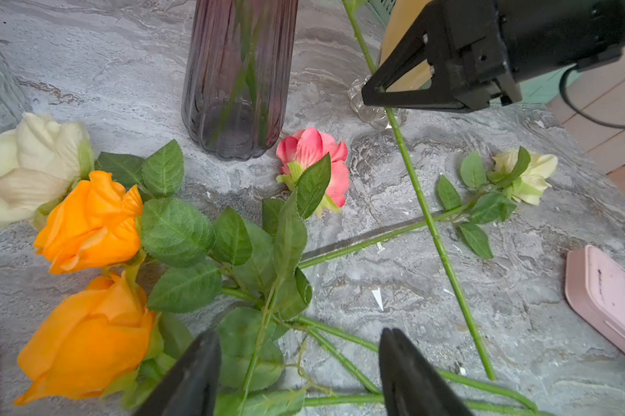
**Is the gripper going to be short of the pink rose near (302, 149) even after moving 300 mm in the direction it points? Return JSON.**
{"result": false}

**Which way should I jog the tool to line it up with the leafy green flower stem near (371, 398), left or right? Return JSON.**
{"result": "right"}

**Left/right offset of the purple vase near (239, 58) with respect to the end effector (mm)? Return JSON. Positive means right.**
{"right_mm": -45}

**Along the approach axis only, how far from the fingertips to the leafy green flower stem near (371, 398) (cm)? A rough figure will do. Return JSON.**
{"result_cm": 7}

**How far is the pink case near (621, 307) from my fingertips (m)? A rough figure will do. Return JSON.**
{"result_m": 0.42}

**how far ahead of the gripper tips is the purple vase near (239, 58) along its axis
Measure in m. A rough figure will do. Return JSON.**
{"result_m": 0.17}

